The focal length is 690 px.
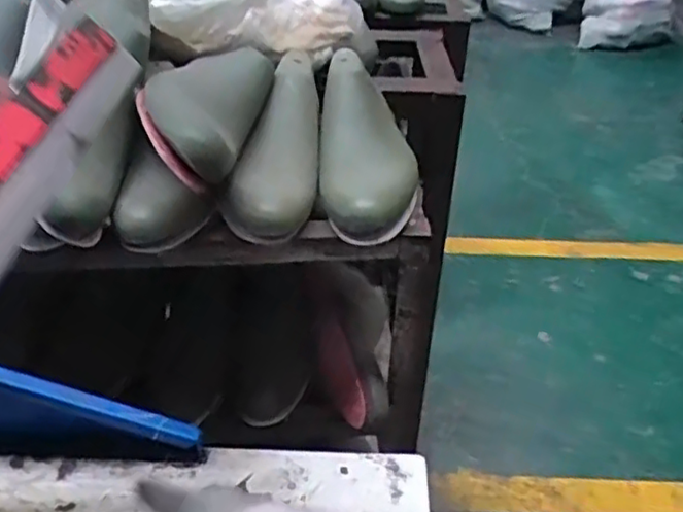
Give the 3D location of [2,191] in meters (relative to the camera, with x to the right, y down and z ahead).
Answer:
(-0.125, -0.024, 0.257)

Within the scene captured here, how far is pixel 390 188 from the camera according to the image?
601 mm

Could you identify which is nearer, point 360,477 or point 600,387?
point 360,477

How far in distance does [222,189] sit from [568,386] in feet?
5.372

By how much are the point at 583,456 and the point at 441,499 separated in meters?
0.419

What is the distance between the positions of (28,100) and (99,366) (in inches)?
20.82

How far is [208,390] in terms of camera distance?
0.781m

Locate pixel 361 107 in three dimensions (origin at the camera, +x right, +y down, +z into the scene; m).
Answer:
(0.019, -0.147, 0.683)

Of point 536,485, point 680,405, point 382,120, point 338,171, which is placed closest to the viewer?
point 338,171

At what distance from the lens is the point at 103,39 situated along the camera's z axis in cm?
35.8

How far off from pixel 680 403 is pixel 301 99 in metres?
1.631

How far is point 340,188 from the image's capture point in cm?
59.7

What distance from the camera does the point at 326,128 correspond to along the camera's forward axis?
0.649m

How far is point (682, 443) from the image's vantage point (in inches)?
69.81

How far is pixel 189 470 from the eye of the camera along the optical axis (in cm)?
64.6

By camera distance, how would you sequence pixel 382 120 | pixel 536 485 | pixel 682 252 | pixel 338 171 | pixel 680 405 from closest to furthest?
pixel 338 171 < pixel 382 120 < pixel 536 485 < pixel 680 405 < pixel 682 252

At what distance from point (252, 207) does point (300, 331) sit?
204 millimetres

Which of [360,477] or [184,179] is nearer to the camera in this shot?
[184,179]

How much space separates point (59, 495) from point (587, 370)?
1707 millimetres

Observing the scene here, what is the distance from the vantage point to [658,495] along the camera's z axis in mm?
1631

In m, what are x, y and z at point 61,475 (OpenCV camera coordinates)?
(-0.257, 0.201, 0.639)

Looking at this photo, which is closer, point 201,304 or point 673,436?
point 201,304

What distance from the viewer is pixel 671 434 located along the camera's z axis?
1.784 metres
